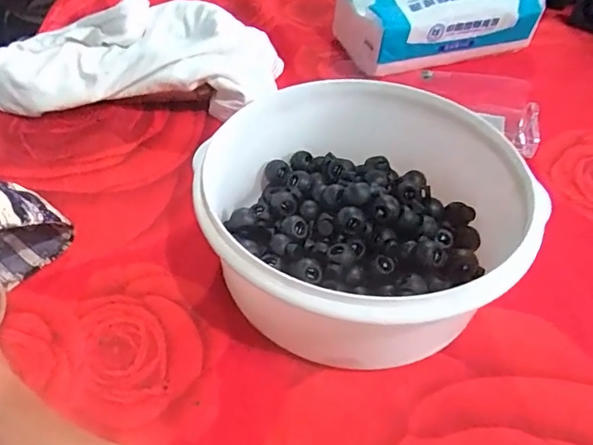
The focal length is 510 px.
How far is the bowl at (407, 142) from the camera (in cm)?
27.3
